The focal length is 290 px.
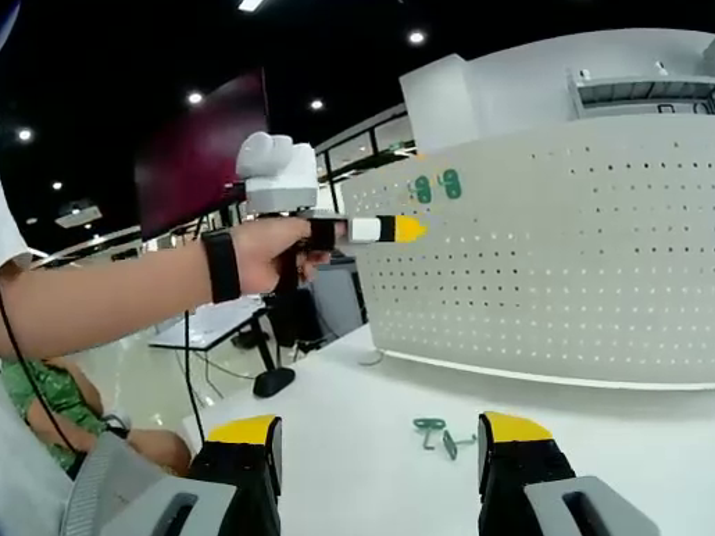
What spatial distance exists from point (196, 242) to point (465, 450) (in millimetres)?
364

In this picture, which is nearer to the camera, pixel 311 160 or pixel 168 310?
pixel 168 310

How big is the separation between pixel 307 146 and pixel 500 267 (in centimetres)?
30.4

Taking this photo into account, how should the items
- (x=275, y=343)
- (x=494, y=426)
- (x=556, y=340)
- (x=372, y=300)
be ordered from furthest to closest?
(x=275, y=343) → (x=372, y=300) → (x=556, y=340) → (x=494, y=426)

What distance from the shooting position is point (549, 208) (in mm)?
313

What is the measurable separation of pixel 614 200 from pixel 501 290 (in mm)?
211

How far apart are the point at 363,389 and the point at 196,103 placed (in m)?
0.89

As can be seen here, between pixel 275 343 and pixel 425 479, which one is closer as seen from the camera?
pixel 425 479

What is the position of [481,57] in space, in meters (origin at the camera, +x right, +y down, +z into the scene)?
(1.192, -2.164, 2.216)

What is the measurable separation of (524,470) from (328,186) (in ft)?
16.34

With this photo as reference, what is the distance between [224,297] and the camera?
0.724 feet

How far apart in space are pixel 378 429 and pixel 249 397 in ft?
0.97

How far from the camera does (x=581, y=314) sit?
307mm

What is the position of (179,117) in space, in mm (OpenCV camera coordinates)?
(-563, -473, 706)

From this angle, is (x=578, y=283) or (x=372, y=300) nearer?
(x=578, y=283)

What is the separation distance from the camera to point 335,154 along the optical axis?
4574 millimetres

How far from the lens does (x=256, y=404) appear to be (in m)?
0.49

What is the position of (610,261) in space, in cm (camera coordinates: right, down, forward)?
(31.3, -1.2, 26.5)

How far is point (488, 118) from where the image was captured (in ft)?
7.87

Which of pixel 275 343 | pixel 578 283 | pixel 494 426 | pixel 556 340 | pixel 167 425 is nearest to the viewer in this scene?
pixel 494 426

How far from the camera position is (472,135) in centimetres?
234.8

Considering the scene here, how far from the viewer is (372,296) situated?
0.59m

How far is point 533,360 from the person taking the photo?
0.37 meters
